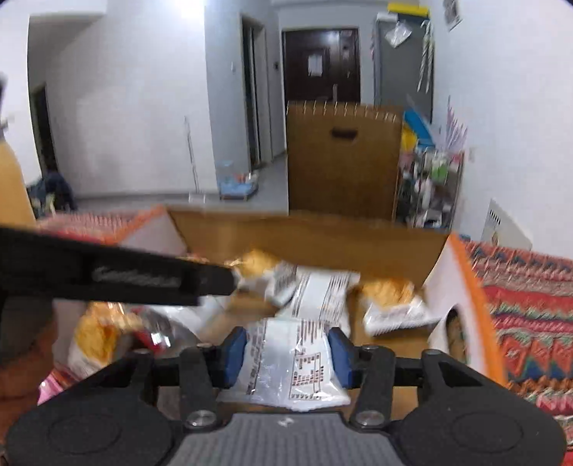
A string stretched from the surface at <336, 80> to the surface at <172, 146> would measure nine feet.
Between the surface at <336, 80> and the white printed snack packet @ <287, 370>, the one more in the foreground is the white printed snack packet @ <287, 370>.
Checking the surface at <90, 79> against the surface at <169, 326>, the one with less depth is the surface at <169, 326>.
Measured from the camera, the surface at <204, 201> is nine feet away.
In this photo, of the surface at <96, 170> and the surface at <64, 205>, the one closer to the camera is the surface at <64, 205>.
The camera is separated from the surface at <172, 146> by nine feet.
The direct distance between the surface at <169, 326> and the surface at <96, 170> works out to twelve feet.
